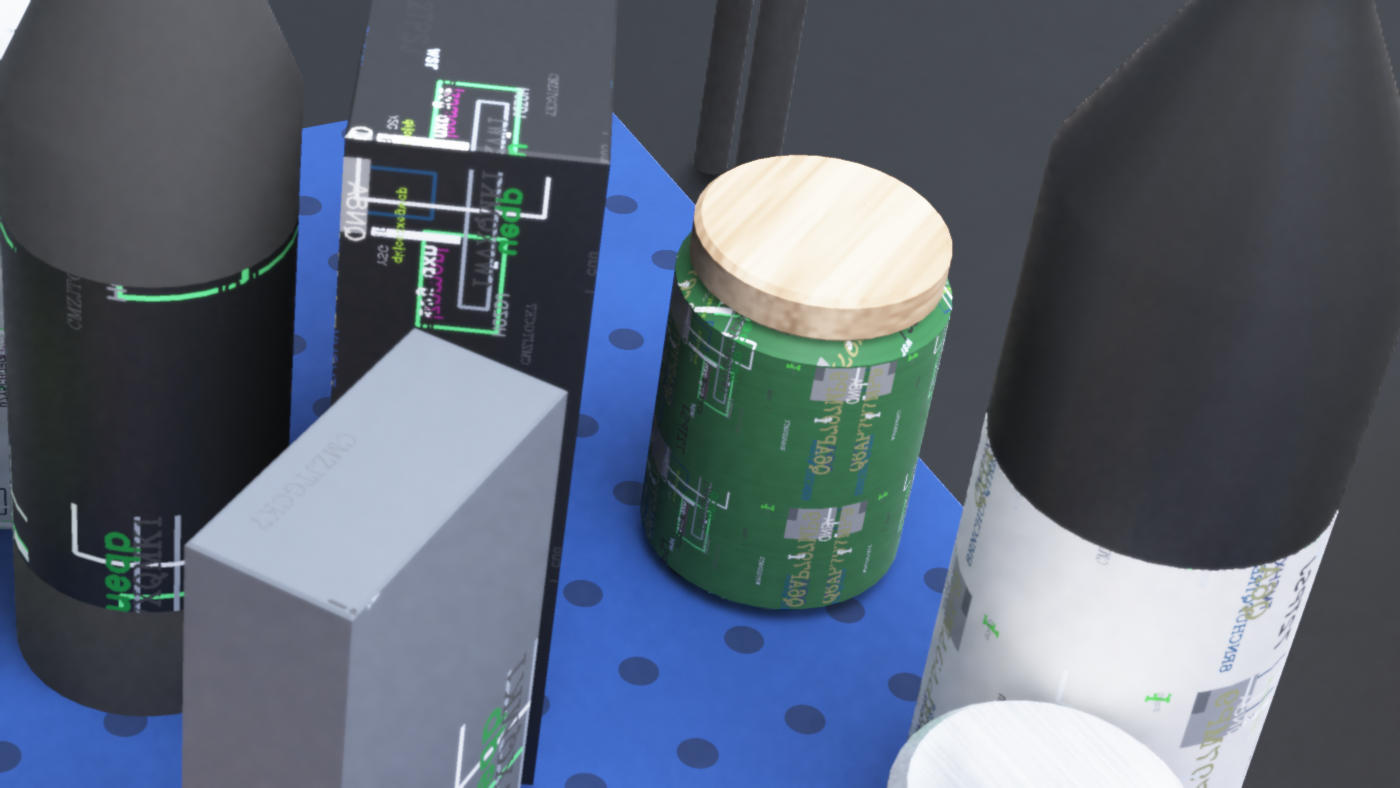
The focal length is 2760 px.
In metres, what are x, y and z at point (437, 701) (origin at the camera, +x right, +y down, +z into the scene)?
(-0.059, 0.069, 0.619)

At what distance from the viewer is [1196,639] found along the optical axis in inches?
25.80

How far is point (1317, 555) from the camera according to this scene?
66.4cm

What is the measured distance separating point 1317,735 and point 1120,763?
1150 millimetres

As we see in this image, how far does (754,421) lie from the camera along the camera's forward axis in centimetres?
79.4

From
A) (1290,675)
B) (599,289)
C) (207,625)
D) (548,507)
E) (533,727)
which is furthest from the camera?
(1290,675)

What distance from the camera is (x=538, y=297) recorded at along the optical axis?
0.67 metres

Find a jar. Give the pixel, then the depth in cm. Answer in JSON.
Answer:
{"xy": [795, 381], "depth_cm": 78.2}

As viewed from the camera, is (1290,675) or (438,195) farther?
(1290,675)

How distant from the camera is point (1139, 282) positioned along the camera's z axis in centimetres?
60.2

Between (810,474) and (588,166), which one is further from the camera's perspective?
(810,474)

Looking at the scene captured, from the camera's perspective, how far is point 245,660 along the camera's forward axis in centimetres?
57.7

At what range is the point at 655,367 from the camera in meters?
0.93

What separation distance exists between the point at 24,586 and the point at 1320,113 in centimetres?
38.5

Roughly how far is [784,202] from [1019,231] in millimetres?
1383

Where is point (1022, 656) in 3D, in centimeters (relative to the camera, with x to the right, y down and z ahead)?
(7.9, 6.4, 67.4)

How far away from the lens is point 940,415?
196.9 cm

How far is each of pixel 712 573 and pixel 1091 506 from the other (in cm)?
21.4
